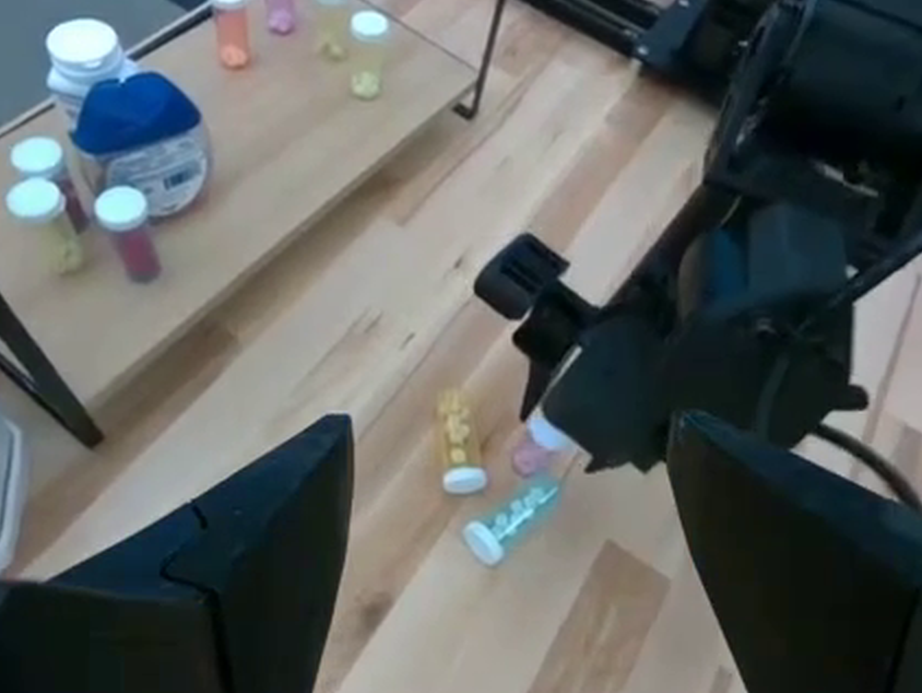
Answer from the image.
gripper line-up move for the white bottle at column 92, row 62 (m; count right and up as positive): [-0.220, 0.058]
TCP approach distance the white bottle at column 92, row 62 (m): 0.344
